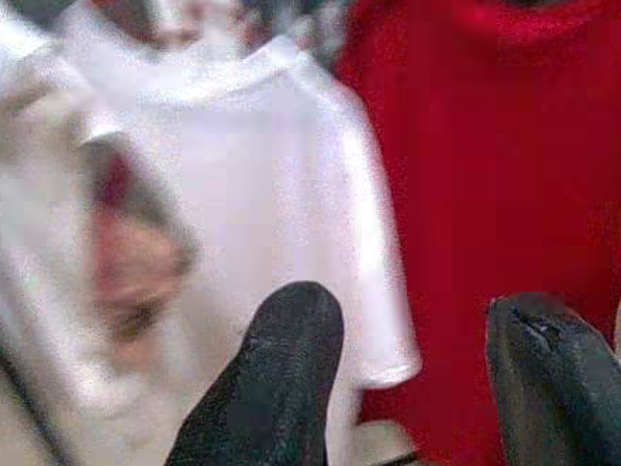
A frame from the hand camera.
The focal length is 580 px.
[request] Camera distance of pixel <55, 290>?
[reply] Estimated at 46.3 cm.
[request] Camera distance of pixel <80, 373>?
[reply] Estimated at 49.9 cm.
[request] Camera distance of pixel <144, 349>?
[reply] Estimated at 47.8 cm.
